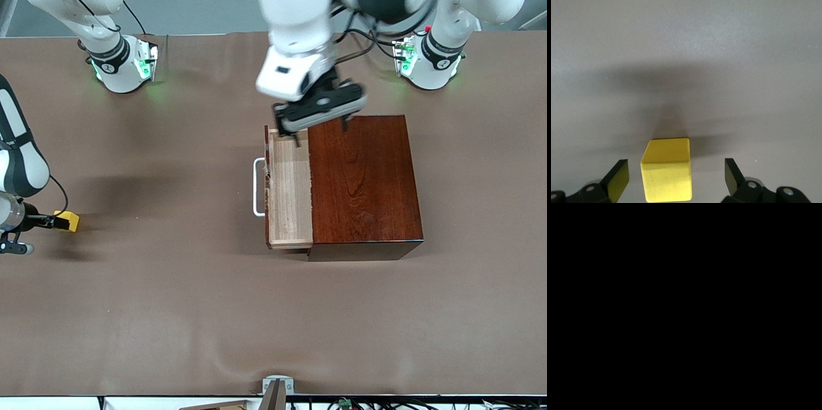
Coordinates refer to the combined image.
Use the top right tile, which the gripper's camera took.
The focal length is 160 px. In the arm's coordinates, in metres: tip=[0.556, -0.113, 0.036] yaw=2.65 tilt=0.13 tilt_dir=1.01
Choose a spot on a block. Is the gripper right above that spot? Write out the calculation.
Block: pixel (666, 174)
Where the gripper would land: (676, 160)
Error right in the image ≈ -0.009 m
Error up in the image ≈ -0.014 m
Image right, in the arm's axes = (cos(yaw), sin(yaw)) = (cos(2.65), sin(2.65)) = (-0.882, 0.472)
Image up, in the arm's axes = (-sin(yaw), cos(yaw)) = (-0.472, -0.882)
Move = error right * image right + error up * image up = -0.009 * (-0.882, 0.472) + (-0.014) * (-0.472, -0.882) = (0.015, 0.008) m
Goal = tip + move = (0.556, -0.113) + (0.015, 0.008) = (0.571, -0.105) m
Length of the move = sqrt(0.015^2 + 0.008^2) = 0.017 m
Lined up (within 0.02 m)? 0.017 < 0.02, so yes
